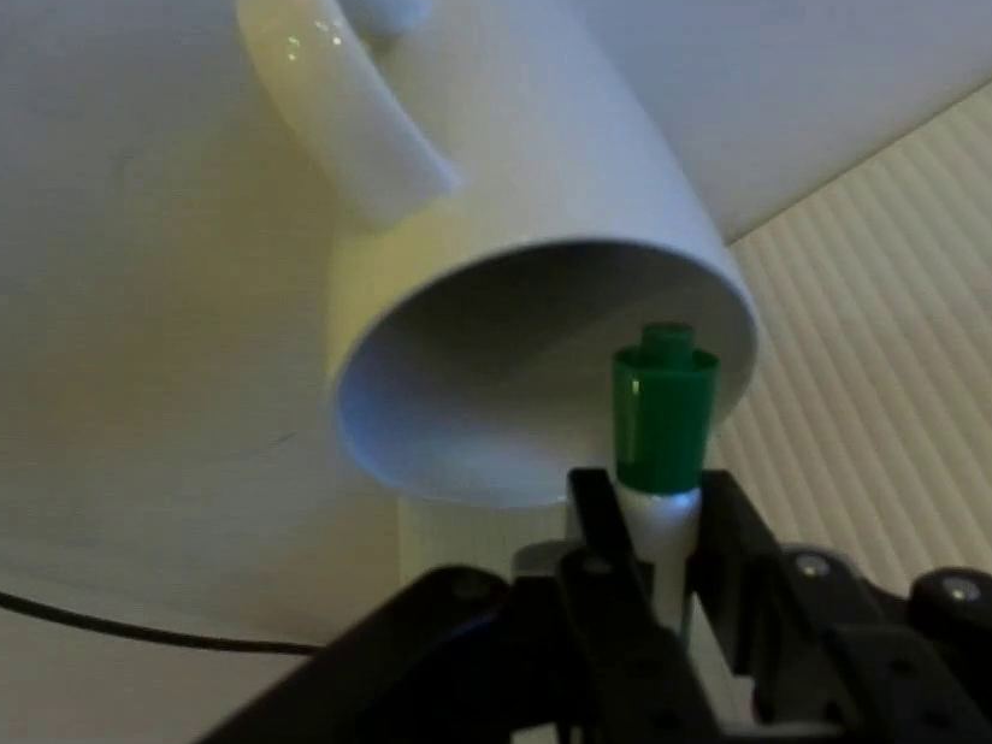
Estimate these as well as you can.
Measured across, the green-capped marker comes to 1.7 cm.
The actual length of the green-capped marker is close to 3.0 cm.
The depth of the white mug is 14.2 cm.
